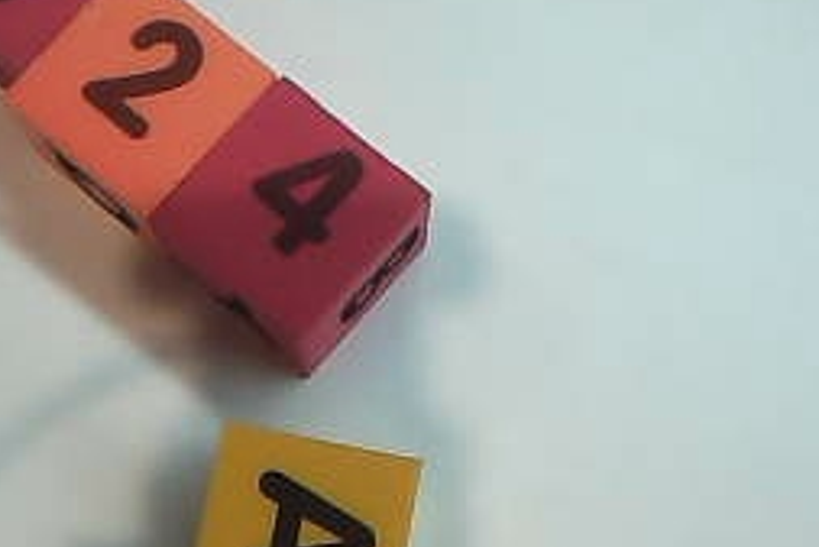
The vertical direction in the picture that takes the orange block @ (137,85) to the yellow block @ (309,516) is down.
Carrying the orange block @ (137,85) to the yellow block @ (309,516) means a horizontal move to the right in the frame.
